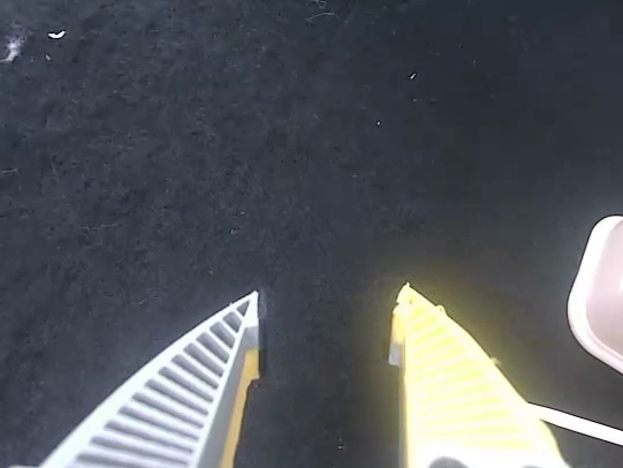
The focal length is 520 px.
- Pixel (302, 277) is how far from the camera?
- 20.2 cm.
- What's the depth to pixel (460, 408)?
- 8.9 cm.
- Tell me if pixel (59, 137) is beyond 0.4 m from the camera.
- No.
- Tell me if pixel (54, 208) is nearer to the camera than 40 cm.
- Yes.
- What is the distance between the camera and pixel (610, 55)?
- 27.4 cm.
